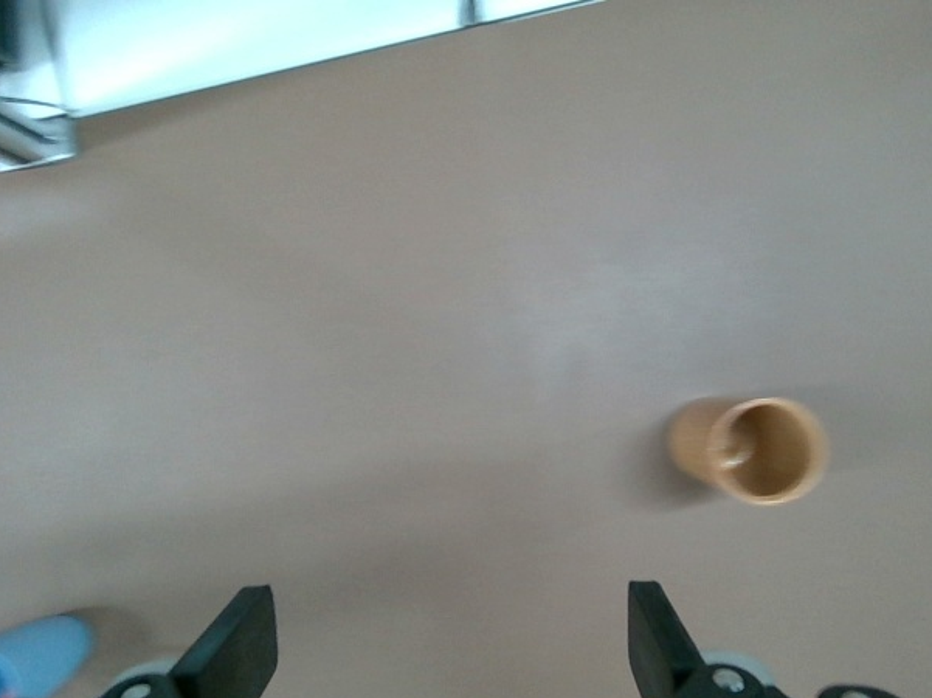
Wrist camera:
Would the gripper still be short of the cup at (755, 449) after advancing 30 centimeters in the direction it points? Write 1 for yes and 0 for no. 1
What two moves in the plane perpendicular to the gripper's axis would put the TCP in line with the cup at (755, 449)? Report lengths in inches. 9.8 right / 1.9 down
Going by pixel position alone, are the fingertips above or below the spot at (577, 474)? below
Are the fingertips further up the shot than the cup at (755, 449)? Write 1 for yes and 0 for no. 0
